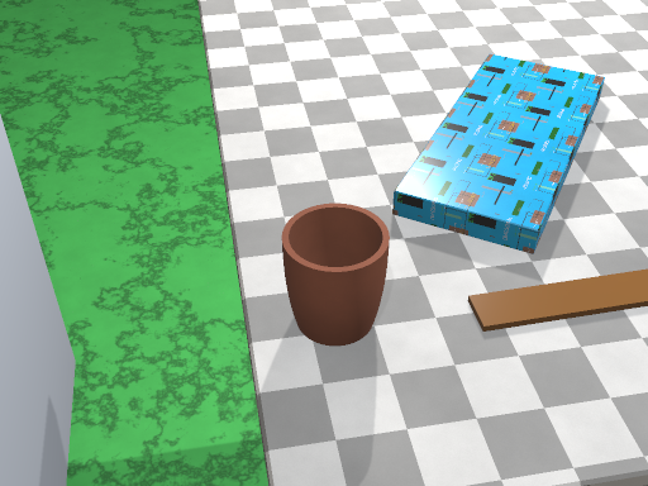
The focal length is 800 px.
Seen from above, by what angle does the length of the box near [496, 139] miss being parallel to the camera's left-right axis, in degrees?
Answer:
64
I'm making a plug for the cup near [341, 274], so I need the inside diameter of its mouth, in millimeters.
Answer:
58
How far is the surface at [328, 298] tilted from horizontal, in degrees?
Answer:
87
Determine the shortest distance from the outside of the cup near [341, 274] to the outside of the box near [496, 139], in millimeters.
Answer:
89
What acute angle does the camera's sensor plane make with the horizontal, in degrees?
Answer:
50
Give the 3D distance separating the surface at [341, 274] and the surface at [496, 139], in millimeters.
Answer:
256
